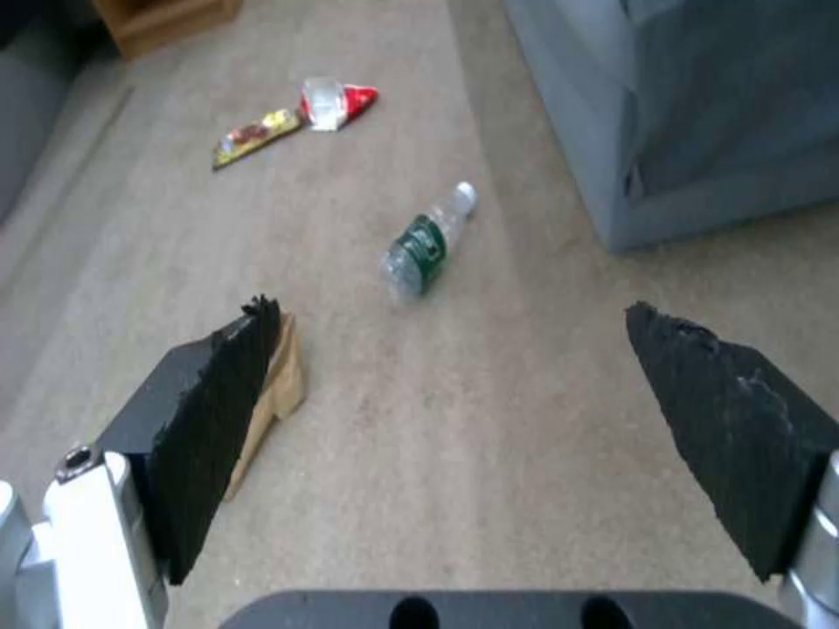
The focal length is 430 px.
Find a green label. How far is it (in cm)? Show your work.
Location: (424, 241)
Endpoints: (412, 258), (444, 242)
Size in pixels = √((444 − 412)² + (258 − 242)²) = 36 px
Actual size ≈ 4.8 cm
Distance from the camera = focal length × actual size / size in pixels = 430 × 4.8 / 36 = 57.3 cm
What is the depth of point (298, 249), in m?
0.697
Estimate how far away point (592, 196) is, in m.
0.547
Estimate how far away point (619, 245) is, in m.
0.527
